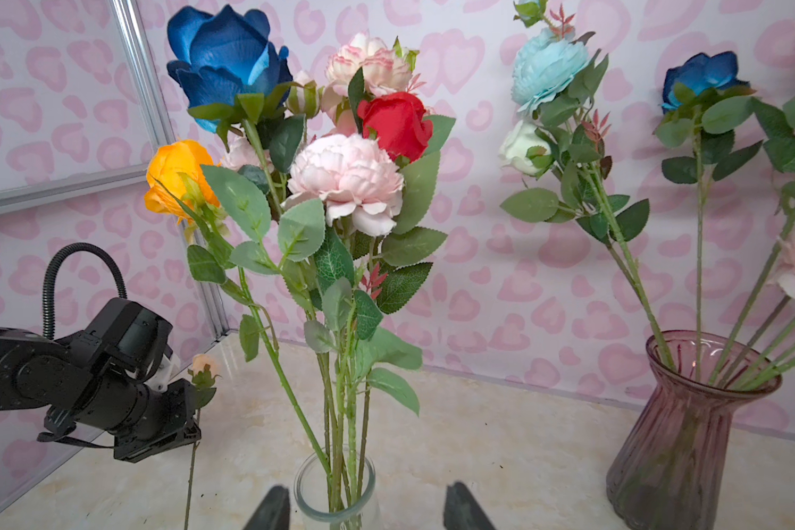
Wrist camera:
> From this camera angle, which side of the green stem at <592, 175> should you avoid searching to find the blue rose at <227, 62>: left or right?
right
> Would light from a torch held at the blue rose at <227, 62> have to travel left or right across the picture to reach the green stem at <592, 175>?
right
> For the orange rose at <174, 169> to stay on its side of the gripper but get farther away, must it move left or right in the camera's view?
left
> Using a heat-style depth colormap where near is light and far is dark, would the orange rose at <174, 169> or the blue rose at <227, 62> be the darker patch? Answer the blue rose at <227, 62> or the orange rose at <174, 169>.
the orange rose
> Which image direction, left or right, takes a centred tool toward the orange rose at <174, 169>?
left
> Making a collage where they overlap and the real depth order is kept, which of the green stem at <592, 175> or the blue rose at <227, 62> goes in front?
the blue rose
